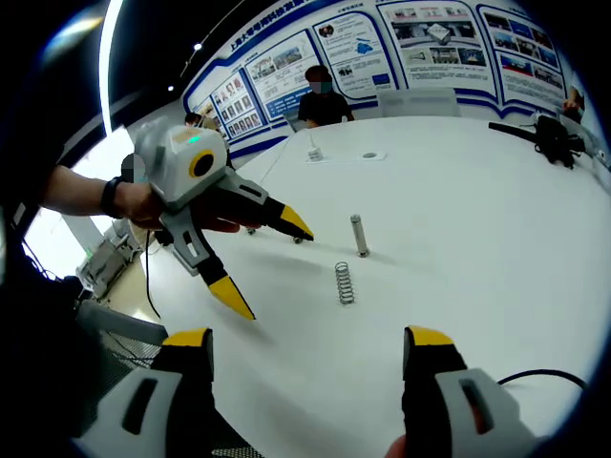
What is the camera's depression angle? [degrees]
34 degrees

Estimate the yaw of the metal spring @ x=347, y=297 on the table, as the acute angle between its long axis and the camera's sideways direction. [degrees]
88 degrees

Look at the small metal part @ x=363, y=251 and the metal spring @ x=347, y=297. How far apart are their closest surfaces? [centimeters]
2.0 centimetres

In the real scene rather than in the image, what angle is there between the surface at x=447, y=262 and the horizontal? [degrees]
0 degrees

